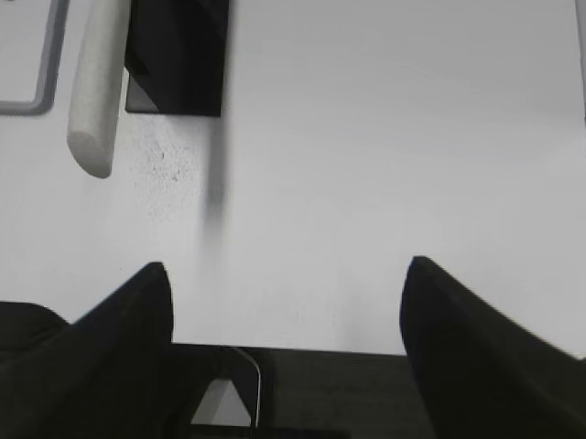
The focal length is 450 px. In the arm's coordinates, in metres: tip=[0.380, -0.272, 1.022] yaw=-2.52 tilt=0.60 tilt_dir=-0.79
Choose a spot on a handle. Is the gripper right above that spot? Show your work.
Handle: at (101, 64)
Going straight down, the gripper lands at: (317, 283)
Offset right in the picture ≈ -0.101 m
Offset up in the picture ≈ 0.112 m
Picture right, in the arm's axes = (cos(yaw), sin(yaw)) = (cos(-2.52), sin(-2.52)) = (-0.813, -0.582)
Picture up, in the arm's axes = (-sin(yaw), cos(yaw)) = (0.582, -0.813)
Move = offset right × picture right + offset up × picture up = -0.101 × (-0.813, -0.582) + 0.112 × (0.582, -0.813) = (0.147, -0.032) m
New position = tip + move = (0.380, -0.272) + (0.147, -0.032) = (0.527, -0.304) m
Length of the move = √(0.147² + (-0.032)²) = 0.150 m
Lined up (within 0.02 m)? 0.150 ≥ 0.02, so no
